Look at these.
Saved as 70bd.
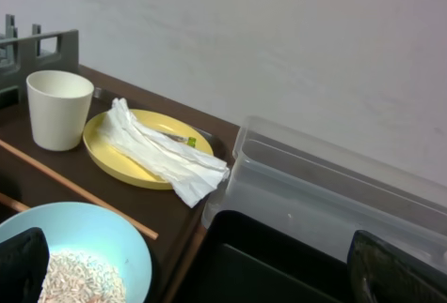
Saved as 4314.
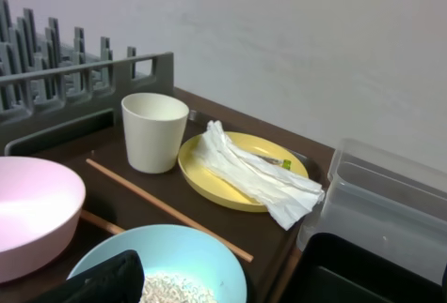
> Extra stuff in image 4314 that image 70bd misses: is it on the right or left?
left
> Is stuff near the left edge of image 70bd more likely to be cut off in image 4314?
no
